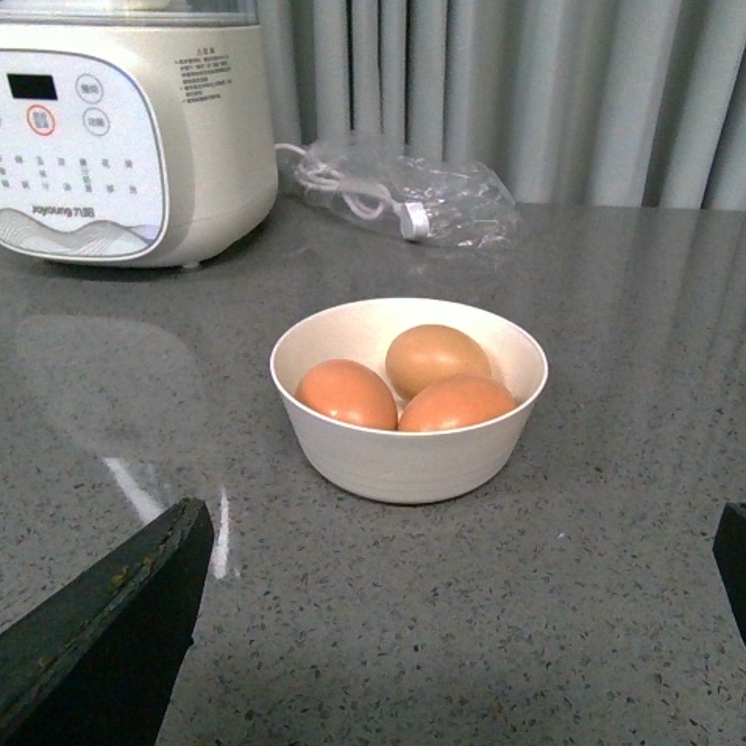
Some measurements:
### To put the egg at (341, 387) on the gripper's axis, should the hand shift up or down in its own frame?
The gripper should go down.

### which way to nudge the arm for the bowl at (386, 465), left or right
Left, as far as I can tell.

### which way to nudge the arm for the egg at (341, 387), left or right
Left, as far as I can tell.

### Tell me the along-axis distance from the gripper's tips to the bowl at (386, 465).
11.0 centimeters ahead.

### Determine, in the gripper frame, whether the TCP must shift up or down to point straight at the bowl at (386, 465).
Go down.

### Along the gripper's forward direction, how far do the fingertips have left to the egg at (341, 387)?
Roughly 14.4 centimeters.

